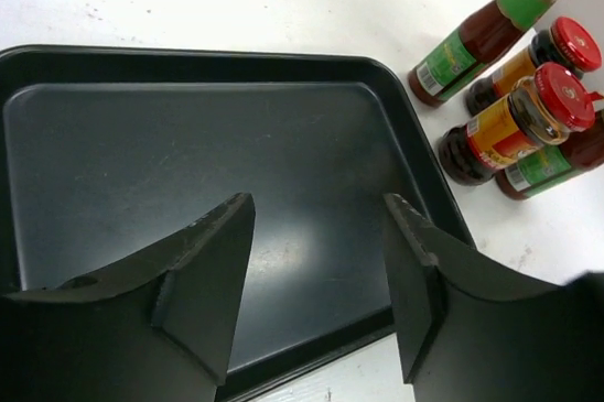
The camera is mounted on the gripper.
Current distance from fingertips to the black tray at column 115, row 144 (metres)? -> 0.198 m
